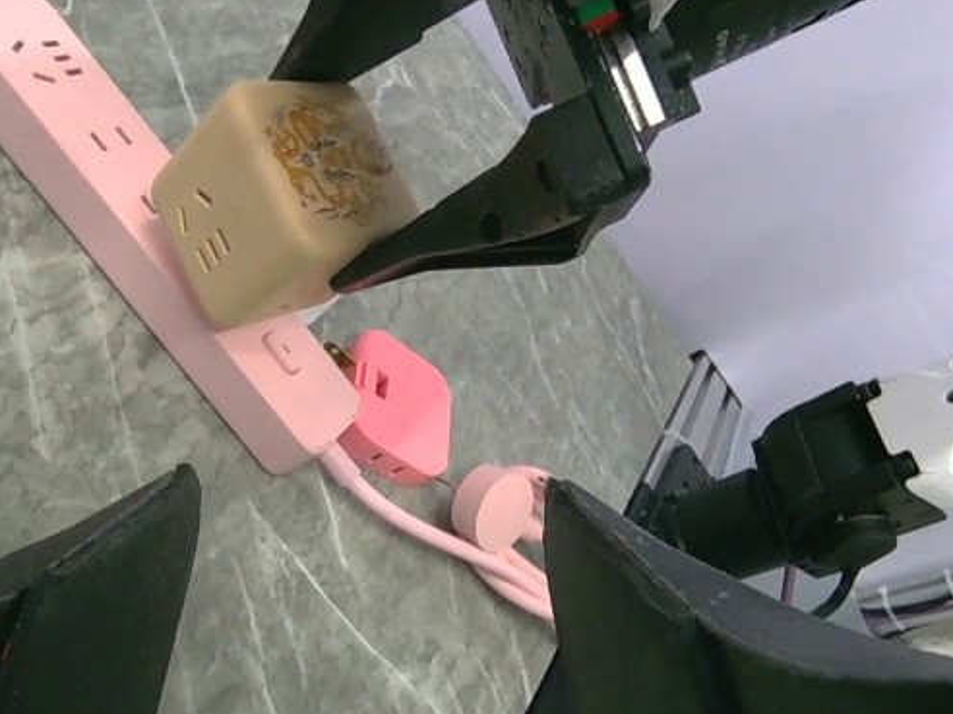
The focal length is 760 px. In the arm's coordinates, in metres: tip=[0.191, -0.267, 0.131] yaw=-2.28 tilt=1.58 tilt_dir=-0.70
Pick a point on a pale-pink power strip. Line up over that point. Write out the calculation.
Pale-pink power strip: pixel (6, 53)
Spot straight below the gripper: (102, 657)
Gap right in the image ≈ -0.101 m
Gap up in the image ≈ 0.173 m
Image right, in the arm's axes = (cos(yaw), sin(yaw)) = (cos(-2.28), sin(-2.28)) = (-0.651, -0.759)
Image up, in the arm's axes = (-sin(yaw), cos(yaw)) = (0.759, -0.651)
Move = gap right · image right + gap up · image up = -0.101 · (-0.651, -0.759) + 0.173 · (0.759, -0.651) = (0.197, -0.036) m
Target = tip + move = (0.191, -0.267) + (0.197, -0.036) = (0.388, -0.303) m
Length of the move = √(0.197² + (-0.036)²) = 0.200 m
Lined up to begin with (within 0.02 m)? 0.200 ≥ 0.02, so no
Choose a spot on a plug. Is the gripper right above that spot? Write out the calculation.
Plug: pixel (281, 184)
Spot straight below the gripper: (102, 657)
Gap right in the image ≈ -0.024 m (measured parallel to the ground, though from here the point appears right of the landing spot)
Gap up in the image ≈ 0.097 m
Image right, in the arm's axes = (cos(yaw), sin(yaw)) = (cos(-2.28), sin(-2.28)) = (-0.651, -0.759)
Image up, in the arm's axes = (-sin(yaw), cos(yaw)) = (0.759, -0.651)
Move = gap right · image right + gap up · image up = -0.024 · (-0.651, -0.759) + 0.097 · (0.759, -0.651) = (0.089, -0.045) m
Target = tip + move = (0.191, -0.267) + (0.089, -0.045) = (0.280, -0.312) m
Length of the move = √(0.089² + (-0.045)²) = 0.100 m
Lined up (within 0.02 m)? 0.100 ≥ 0.02, so no
